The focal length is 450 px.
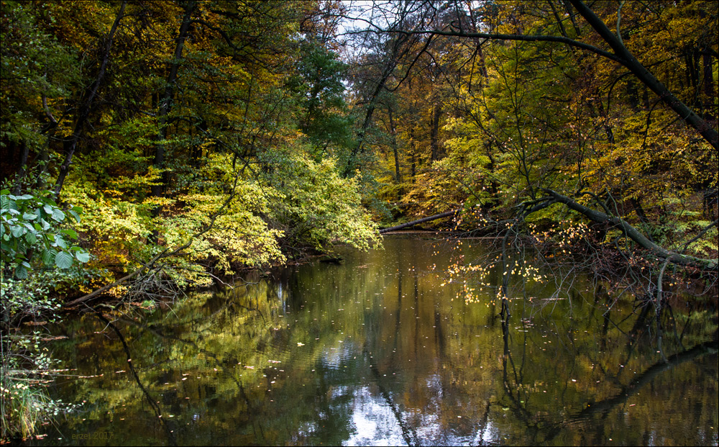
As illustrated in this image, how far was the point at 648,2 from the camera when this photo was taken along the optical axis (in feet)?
23.9

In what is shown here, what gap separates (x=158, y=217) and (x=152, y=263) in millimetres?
1838

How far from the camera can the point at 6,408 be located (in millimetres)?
4453

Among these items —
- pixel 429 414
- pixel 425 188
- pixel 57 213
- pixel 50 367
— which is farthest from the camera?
pixel 425 188

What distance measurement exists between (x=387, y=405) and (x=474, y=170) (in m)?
4.41

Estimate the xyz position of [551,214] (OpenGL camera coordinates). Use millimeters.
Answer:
(5652, 275, -13305)

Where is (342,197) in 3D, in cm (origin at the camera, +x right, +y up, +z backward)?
(-60, 91, -1598)

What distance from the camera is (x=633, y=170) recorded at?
898cm

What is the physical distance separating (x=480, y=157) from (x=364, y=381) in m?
14.7

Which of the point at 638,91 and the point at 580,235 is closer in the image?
the point at 580,235

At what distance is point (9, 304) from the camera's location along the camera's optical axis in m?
5.33

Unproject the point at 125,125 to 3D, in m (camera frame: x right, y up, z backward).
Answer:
(-4.88, 2.04, -9.44)

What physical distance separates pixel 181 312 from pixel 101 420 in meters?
4.89

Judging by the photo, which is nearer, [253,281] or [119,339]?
[119,339]

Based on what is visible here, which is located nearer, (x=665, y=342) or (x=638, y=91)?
(x=665, y=342)

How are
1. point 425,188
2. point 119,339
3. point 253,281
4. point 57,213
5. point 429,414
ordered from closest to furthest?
point 57,213 < point 429,414 < point 119,339 < point 253,281 < point 425,188

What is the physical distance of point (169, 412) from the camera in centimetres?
512

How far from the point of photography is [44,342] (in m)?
7.58

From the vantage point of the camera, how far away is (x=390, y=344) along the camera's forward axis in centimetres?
754

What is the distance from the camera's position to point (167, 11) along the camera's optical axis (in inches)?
415

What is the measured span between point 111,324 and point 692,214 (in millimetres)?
11216

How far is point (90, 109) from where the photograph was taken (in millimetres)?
7855

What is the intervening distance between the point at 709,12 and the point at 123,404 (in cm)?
1008
